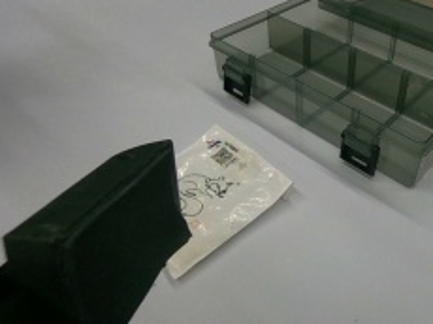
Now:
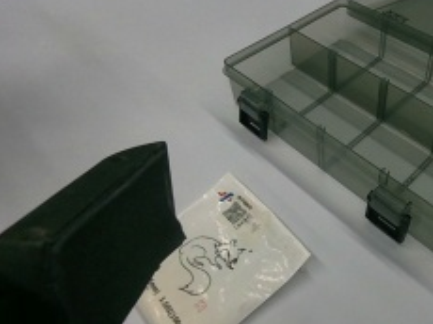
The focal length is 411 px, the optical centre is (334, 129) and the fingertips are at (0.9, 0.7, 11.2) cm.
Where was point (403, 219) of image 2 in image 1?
[373, 149]
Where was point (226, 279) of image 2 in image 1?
[217, 205]
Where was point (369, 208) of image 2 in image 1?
[343, 147]
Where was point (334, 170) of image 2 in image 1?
[310, 125]
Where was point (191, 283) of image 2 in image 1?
[184, 208]
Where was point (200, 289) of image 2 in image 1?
[193, 212]
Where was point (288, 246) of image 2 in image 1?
[272, 179]
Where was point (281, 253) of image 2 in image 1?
[265, 185]
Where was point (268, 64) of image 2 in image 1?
[249, 44]
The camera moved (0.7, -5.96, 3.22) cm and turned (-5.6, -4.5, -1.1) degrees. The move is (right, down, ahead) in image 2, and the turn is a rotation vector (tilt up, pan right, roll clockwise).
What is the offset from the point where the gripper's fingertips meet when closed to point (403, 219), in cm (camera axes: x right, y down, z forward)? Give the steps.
Match in image 1: (373, 149)
Lens distortion: small
With the camera's turn undone = (373, 149) rotated by (5.6, 4.5, 1.1) degrees = (406, 110)
Disparity in y = 110 - 219 = -109 px
Pixels from centre = 110 - 129 = -19 px
Depth = (focal length · move down - pixels from centre · move ahead) / disparity = (411 · (-5.96) - (-19) · 3.22) / (-109) = (-2449.56 - (-61.18)) / (-109) = -2388.38 / (-109) = 21.9 cm
Right of the camera = (x - centre x) · depth / focal length = (403 - 334) · 21.9 / 411 = 3.7 cm
Down from the camera = (y - centre y) · depth / focal length = (219 - 129) · 21.9 / 411 = 4.8 cm
Offset = (right, down, depth) - fingertips = (3.7, 4.8, 21.9) - (0.9, 0.7, 11.2) = (2.8, 4.1, 10.7) cm
Would the fingertips close on that exact spot? no
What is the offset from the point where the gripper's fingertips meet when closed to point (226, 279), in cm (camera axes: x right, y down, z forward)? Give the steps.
Match in image 1: (217, 205)
Lens distortion: small
With the camera's turn undone = (217, 205) rotated by (5.6, 4.5, 1.1) degrees = (251, 161)
Disparity in y = 161 - 279 = -118 px
Pixels from centre = 161 - 129 = 32 px
Depth = (focal length · move down - pixels from centre · move ahead) / disparity = (411 · (-5.96) - 32 · 3.22) / (-118) = (-2449.56 - 103.04) / (-118) = -2552.6 / (-118) = 21.6 cm
Right of the camera = (x - centre x) · depth / focal length = (226 - 334) · 21.6 / 411 = -5.7 cm
Down from the camera = (y - centre y) · depth / focal length = (279 - 129) · 21.6 / 411 = 7.9 cm
Offset = (right, down, depth) - fingertips = (-5.7, 7.9, 21.6) - (0.9, 0.7, 11.2) = (-6.6, 7.2, 10.4) cm
Would the fingertips close on that exact spot? no
